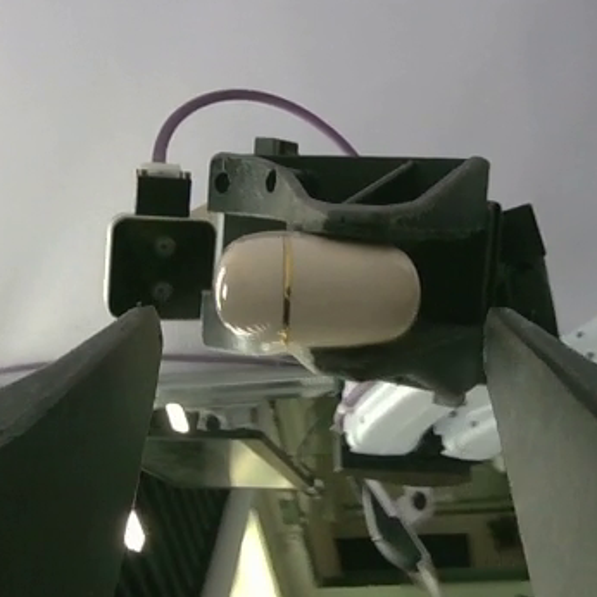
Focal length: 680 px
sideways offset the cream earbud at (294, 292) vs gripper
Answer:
0.5 centimeters left
